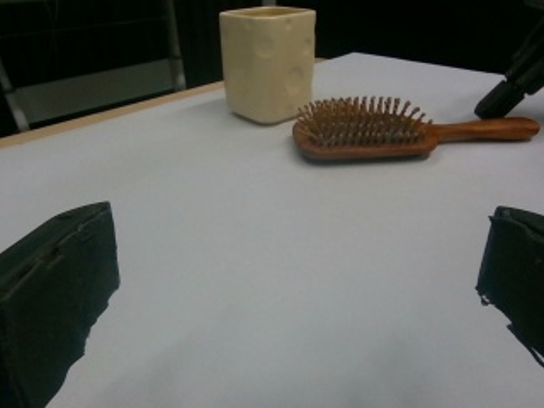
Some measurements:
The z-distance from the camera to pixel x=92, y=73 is 1622 millimetres.
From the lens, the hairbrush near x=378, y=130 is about 328 millimetres away.
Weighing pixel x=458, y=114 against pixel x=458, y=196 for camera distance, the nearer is pixel x=458, y=196.
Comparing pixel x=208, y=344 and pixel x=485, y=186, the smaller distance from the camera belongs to pixel x=208, y=344.
